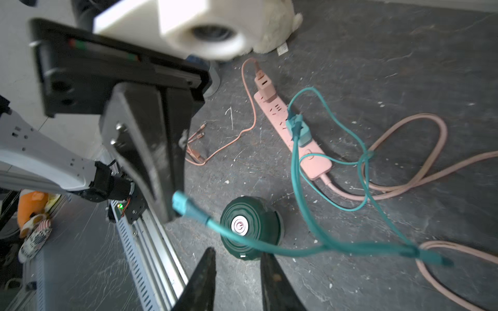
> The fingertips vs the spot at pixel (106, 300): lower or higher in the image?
Higher.
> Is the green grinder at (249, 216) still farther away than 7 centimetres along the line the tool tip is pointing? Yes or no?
Yes.
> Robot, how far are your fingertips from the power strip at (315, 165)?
25.4 centimetres.
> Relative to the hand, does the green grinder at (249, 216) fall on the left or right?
Right.
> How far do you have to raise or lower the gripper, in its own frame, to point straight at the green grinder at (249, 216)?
Down: 9.2 centimetres.
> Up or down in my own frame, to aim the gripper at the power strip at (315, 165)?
Down.
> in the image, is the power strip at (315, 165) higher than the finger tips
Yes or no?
Yes.
